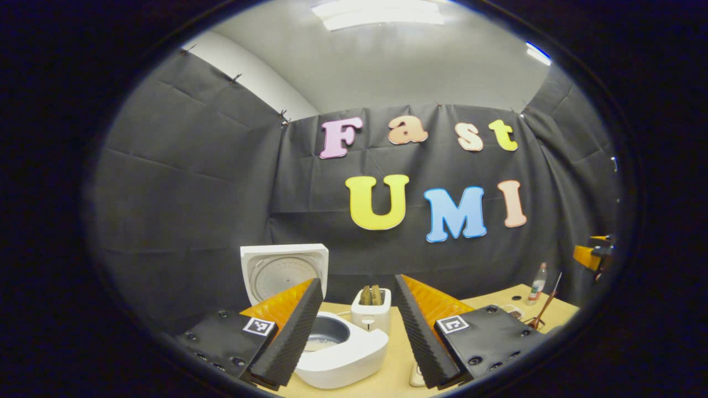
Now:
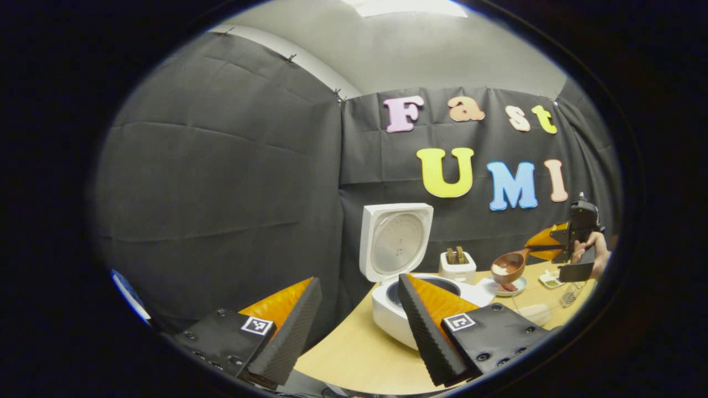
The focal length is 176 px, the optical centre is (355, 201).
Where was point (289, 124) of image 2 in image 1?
[219, 151]
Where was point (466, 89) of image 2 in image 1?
[413, 107]
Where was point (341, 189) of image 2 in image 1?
[271, 218]
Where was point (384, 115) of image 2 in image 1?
[320, 139]
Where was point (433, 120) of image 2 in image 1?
[370, 144]
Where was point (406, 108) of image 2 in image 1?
[343, 131]
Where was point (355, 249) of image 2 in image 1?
hidden
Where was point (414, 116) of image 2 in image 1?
[349, 140]
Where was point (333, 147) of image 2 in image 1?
[267, 173]
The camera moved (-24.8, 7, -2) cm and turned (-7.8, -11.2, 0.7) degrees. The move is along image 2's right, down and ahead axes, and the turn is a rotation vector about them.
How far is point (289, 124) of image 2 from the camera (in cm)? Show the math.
Match in image 1: (219, 151)
Lens distortion: too large to triangulate
Depth by eye ≈ 84.7 cm
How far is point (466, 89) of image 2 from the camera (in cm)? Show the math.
Match in image 1: (413, 107)
Lens distortion: too large to triangulate
Depth by eye ≈ 88.2 cm
